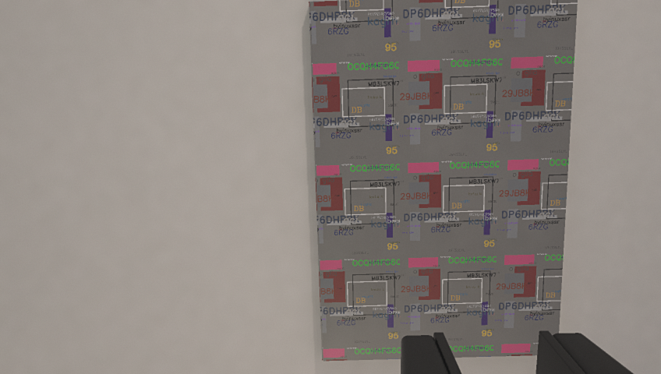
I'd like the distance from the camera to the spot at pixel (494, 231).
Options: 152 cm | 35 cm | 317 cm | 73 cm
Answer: 35 cm
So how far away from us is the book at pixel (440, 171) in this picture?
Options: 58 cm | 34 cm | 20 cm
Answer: 34 cm
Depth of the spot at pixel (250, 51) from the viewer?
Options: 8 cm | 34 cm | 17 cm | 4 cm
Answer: 34 cm
